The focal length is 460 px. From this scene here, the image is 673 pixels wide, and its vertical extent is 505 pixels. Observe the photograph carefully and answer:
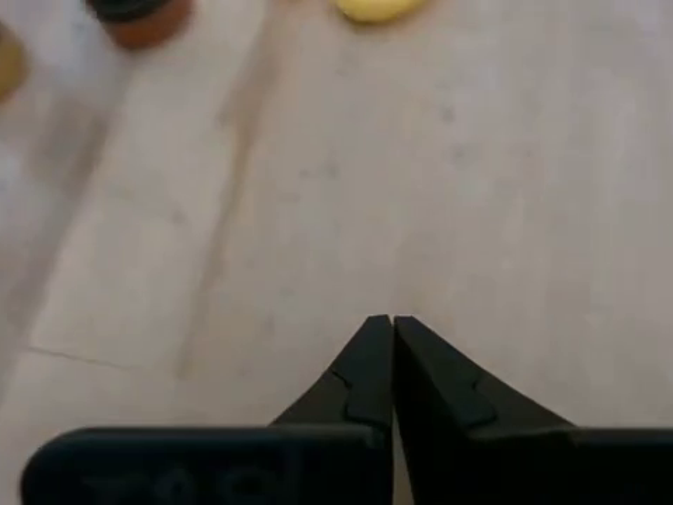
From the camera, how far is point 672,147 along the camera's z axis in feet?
0.38

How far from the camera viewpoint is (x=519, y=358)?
4.21 inches

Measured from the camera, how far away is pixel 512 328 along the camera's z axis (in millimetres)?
107

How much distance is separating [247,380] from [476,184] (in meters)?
0.08

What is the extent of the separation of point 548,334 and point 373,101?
3.41 inches

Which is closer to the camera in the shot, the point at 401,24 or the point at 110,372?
the point at 110,372

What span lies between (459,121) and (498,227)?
0.03 metres

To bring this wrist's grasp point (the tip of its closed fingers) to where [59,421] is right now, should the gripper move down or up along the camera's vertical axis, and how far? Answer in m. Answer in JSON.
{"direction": "down", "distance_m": 0.027}

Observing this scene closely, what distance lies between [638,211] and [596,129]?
0.03 metres

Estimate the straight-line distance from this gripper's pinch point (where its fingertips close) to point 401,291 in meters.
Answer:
0.02

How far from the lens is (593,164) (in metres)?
0.12

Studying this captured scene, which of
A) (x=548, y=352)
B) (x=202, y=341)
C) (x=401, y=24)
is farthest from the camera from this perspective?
(x=401, y=24)

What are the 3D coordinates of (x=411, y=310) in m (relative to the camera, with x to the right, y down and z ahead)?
(0.019, 0.015, 0.115)

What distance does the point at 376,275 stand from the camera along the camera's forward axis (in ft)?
0.41

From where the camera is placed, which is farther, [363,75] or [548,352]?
[363,75]

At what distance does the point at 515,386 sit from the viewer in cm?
10.7

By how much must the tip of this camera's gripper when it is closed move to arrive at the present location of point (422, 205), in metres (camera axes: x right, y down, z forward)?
(0.011, -0.032, 0.014)

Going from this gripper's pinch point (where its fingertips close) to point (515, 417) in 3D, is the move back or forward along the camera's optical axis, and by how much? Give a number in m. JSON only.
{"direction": "back", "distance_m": 0.049}

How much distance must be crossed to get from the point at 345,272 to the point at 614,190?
0.07 metres

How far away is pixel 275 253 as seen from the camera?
13.4 centimetres

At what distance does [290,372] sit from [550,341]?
0.07 meters

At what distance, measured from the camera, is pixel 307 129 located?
0.14 metres

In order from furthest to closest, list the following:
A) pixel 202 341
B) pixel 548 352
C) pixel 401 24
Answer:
1. pixel 401 24
2. pixel 202 341
3. pixel 548 352

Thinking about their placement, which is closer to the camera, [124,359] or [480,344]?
[480,344]

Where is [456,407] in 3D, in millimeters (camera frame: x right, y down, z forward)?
(17, 22, 63)

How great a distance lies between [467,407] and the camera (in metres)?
0.06

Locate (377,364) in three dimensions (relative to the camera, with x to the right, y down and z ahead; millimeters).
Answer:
(7, 19, 78)
